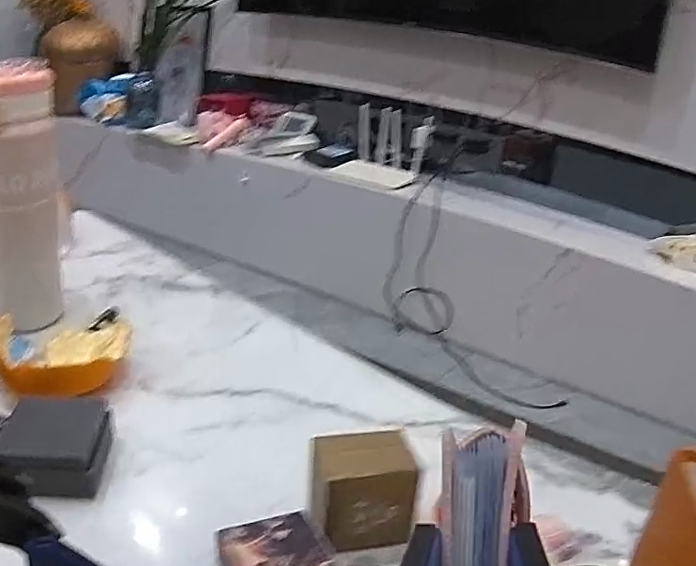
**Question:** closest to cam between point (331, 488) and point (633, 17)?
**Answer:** Point (331, 488)

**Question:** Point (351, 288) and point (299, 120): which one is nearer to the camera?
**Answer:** Point (351, 288)

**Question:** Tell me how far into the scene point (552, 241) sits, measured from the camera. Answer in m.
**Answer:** 1.41 m

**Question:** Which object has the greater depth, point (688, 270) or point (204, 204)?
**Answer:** Point (204, 204)

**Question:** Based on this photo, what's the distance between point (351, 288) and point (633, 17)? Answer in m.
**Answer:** 0.93 m

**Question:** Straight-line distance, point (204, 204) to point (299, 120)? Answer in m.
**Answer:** 0.37 m

